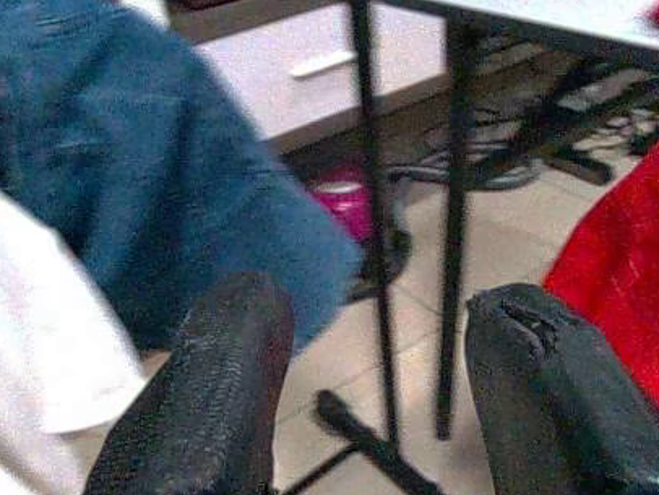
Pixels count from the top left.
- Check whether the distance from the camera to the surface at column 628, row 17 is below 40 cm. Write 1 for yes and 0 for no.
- 0
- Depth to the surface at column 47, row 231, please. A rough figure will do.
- ~38 cm.
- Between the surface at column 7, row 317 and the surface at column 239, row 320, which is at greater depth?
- The surface at column 7, row 317.
